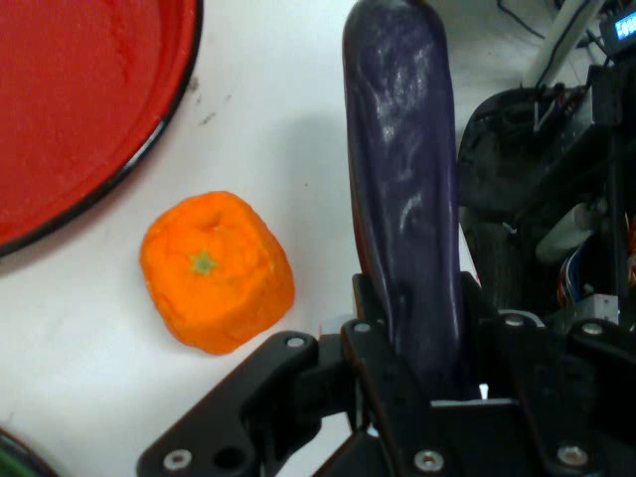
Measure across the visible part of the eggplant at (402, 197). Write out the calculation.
True span ≈ 3.0 cm
Edges: (352, 200), (455, 194)
Span in the image = √((455 − 352)² + (200 − 194)²) = 103 px
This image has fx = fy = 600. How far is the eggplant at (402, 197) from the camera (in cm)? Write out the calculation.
Depth = focal length × true span ÷ span in the image = 600 × 3.0 ÷ 103 = 17.5 cm
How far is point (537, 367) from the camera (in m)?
0.119
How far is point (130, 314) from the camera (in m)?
0.273
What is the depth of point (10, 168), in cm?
28.9
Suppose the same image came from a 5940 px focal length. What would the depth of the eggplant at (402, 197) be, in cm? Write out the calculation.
Depth = focal length × true span ÷ span in the image = 5940 × 3.0 ÷ 103 = 173.0 cm
